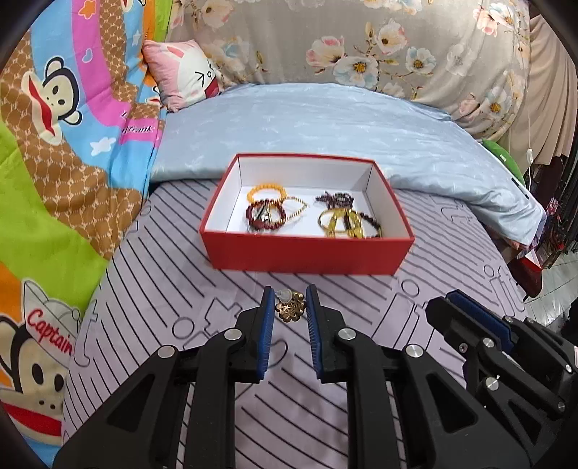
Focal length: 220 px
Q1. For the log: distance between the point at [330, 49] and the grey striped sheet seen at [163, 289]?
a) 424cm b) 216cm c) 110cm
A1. c)

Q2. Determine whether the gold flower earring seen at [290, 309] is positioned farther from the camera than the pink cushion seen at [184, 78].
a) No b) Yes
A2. a)

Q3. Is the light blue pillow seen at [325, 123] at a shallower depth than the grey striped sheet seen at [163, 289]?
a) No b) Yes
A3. a)

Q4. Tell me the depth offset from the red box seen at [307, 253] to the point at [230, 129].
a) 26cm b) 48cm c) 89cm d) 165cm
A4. a)

